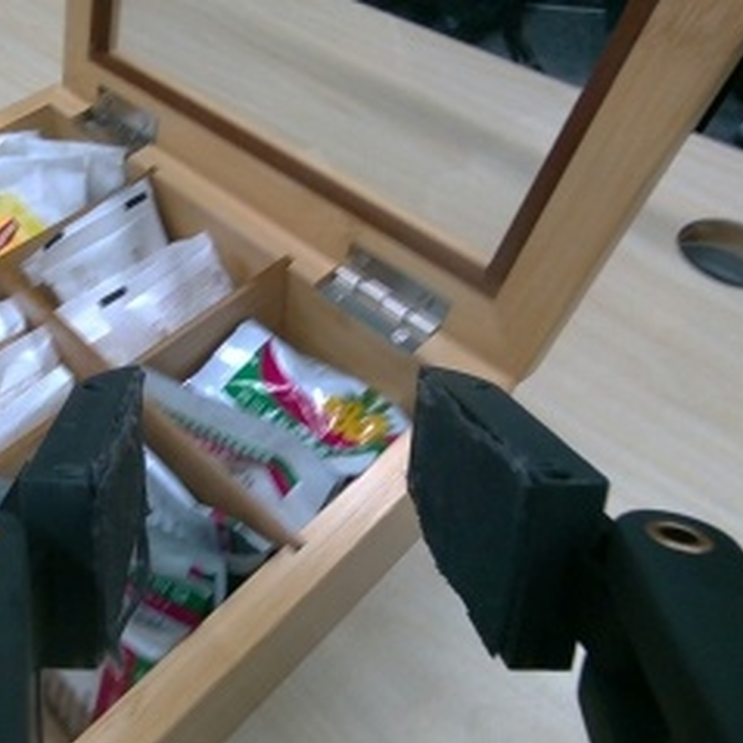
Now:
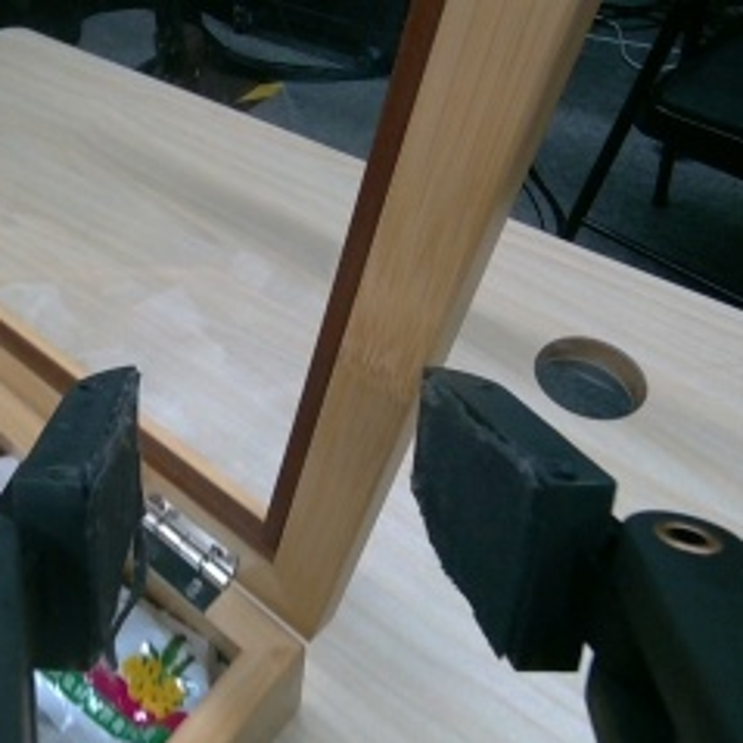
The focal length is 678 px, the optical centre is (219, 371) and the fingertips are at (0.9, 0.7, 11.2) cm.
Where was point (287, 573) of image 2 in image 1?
[507, 311]
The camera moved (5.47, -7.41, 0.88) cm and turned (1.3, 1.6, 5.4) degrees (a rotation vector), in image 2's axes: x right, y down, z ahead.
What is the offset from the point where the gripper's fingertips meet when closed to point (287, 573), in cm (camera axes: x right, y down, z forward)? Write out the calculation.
Match in image 1: (507, 311)
Lens distortion: small
Corrected for the turn = (507, 311) rotated by (-1.3, -1.6, -5.4) degrees = (478, 301)
Disparity in y = 301 - 573 = -272 px
Pixels from centre = 301 - 371 = -70 px
Depth = (focal length * move down - pixels from centre * move ahead) / disparity = (678 * (-7.41) - (-70) * 0.88) / (-272) = (-5023.98 - (-61.6)) / (-272) = -4962.38 / (-272) = 18.2 cm
Right of the camera = (x - centre x) * depth / focal length = (287 - 219) * 18.2 / 678 = 1.8 cm
Down from the camera = (y - centre y) * depth / focal length = (573 - 371) * 18.2 / 678 = 5.4 cm
From the fingertips = (right, down, depth) - fingertips = (1.8, 5.4, 18.2) - (0.9, 0.7, 11.2) = (0.9, 4.7, 7.0) cm
Between the fingers? no
